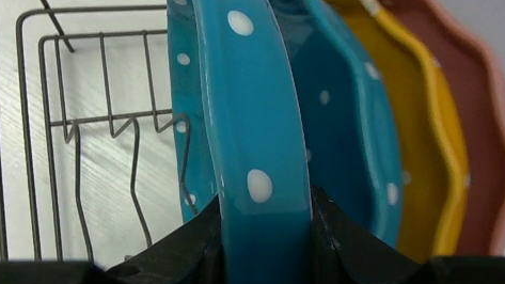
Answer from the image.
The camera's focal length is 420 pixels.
- Looking at this photo directly, which side of the picture is the dish rack at (42, 95) on, left or right?
- left
- Gust hitting the plate at (471, 66) on its centre-facing side: would it move left or right in the photo?
- right
